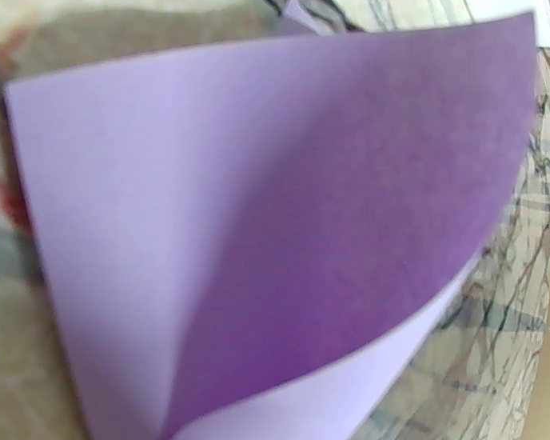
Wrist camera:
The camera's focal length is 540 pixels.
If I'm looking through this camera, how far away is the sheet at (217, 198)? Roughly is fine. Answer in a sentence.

The distance between the lens and the sheet at (217, 198) is 8 centimeters.

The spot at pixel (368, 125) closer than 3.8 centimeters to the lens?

No.

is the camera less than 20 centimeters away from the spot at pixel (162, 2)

Yes.

